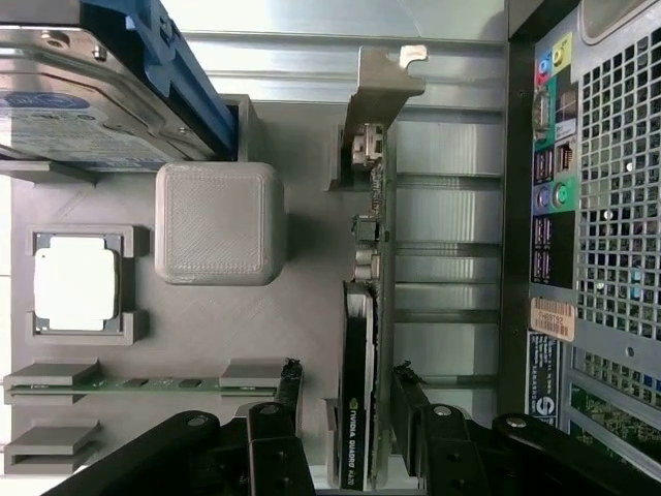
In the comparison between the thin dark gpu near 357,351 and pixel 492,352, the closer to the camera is the thin dark gpu near 357,351.
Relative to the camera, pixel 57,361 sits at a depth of 22.6 centimeters.
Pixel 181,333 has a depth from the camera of 23.1 centimeters.
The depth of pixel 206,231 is 9.2 centimeters.
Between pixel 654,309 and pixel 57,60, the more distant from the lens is pixel 654,309.
